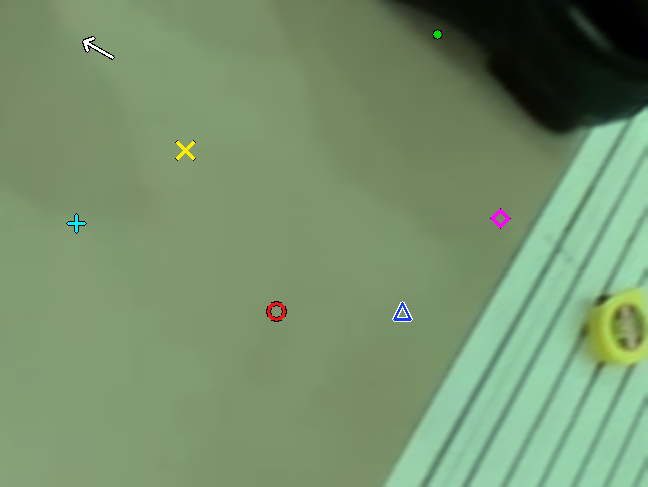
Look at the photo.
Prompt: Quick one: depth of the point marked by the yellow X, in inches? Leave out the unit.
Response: 17.0

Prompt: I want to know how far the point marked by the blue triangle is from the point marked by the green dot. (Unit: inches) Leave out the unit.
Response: 6.5

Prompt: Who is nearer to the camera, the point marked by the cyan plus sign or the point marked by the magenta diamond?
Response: point marked by the cyan plus sign

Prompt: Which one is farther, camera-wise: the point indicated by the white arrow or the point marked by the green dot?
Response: point marked by the green dot

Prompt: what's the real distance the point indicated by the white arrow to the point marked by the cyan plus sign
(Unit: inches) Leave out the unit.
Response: 3.4

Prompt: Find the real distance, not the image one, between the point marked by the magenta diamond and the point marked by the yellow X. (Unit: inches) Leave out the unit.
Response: 7.4

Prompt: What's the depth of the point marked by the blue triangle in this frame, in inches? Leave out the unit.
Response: 18.6

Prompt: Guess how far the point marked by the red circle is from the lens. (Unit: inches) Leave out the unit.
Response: 17.3

